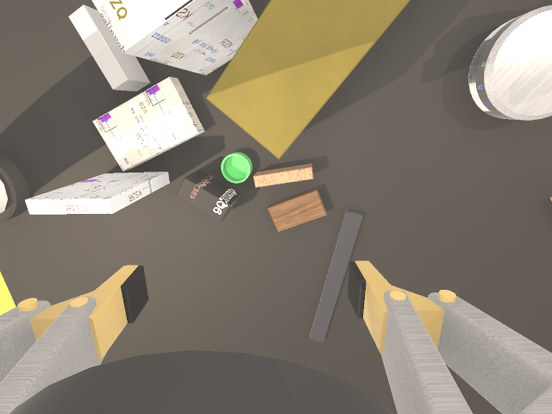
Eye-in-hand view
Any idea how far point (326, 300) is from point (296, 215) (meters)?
0.12
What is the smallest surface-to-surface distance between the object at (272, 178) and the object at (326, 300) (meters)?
0.06
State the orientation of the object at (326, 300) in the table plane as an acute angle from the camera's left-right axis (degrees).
79
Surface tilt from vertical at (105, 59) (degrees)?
90
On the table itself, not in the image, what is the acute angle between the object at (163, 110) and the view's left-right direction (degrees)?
25
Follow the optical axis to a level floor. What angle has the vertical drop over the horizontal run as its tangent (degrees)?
70
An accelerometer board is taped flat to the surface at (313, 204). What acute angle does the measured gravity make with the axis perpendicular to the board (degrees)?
0
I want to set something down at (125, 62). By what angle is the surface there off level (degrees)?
90
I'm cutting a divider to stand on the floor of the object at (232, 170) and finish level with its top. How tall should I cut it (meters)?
0.01
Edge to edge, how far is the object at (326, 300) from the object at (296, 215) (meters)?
0.02
